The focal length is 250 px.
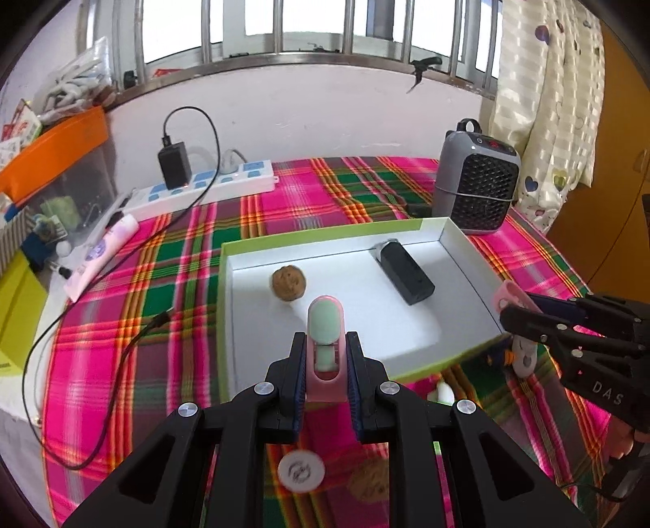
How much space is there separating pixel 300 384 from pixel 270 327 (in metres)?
0.117

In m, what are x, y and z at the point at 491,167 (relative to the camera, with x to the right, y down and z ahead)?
(0.187, -0.123, 0.217)

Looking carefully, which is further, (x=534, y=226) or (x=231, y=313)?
(x=534, y=226)

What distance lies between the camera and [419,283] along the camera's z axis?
0.208m

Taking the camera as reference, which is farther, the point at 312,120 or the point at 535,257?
the point at 312,120

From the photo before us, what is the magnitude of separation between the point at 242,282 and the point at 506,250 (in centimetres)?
33.1

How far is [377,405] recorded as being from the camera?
2.89 inches

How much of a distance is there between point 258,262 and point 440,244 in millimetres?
204

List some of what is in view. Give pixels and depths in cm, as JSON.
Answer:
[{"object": "white cap", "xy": [302, 471], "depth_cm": 10.9}, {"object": "walnut", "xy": [289, 282], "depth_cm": 19.9}, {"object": "power strip", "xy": [211, 191], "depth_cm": 32.2}]

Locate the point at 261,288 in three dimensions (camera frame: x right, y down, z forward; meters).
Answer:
(-0.058, 0.012, 0.220)

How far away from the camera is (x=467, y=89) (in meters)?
0.427

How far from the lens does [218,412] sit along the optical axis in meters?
0.068

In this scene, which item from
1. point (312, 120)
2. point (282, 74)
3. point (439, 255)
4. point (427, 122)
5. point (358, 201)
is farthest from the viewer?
point (427, 122)

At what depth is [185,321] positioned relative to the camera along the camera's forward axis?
0.194m

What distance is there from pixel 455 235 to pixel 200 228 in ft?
1.007

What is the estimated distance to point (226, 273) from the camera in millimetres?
202

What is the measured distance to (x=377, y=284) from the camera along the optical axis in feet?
0.747

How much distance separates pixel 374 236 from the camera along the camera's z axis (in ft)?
0.808
